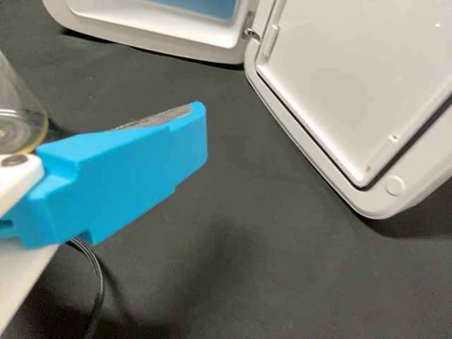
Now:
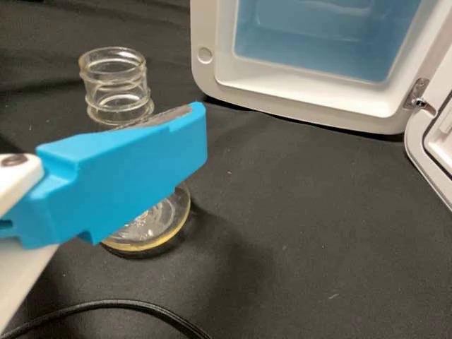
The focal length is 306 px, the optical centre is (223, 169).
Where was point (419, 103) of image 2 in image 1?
[250, 33]
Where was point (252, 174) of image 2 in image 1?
[115, 99]
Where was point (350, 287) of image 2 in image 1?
[196, 173]
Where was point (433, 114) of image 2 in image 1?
[259, 41]
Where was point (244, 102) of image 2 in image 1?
[103, 34]
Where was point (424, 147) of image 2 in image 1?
[256, 70]
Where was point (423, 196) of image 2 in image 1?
[256, 109]
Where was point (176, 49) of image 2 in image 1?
out of view
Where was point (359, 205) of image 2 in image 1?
[207, 118]
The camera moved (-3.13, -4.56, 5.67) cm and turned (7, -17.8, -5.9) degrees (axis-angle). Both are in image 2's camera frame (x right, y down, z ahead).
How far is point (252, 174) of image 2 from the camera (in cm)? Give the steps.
Match in image 1: (115, 99)
Lens distortion: small
With the camera's turn undone = (115, 99) rotated by (-7, 17.8, 5.9) degrees = (221, 135)
Parallax in y = 135 − 174 = -39 px
Pixels from centre = 135 − 169 = -34 px
Depth = (focal length × move down − pixels from centre × move ahead) ÷ parallax = (306 × (-4.56) − (-34) × 5.67) ÷ (-39) = (-1395.36 − (-192.78)) ÷ (-39) = -1202.58 ÷ (-39) = 30.8 cm
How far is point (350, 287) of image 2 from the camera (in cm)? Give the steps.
Match in image 1: (196, 173)
Lens distortion: small
With the camera's turn undone = (196, 173) rotated by (-7, 17.8, 5.9) degrees = (290, 214)
Parallax in y = 214 − 287 = -73 px
Pixels from centre = 214 − 169 = 45 px
Depth = (focal length × move down − pixels from centre × move ahead) ÷ parallax = (306 × (-4.56) − 45 × 5.67) ÷ (-73) = (-1395.36 − 255.15) ÷ (-73) = -1650.51 ÷ (-73) = 22.6 cm
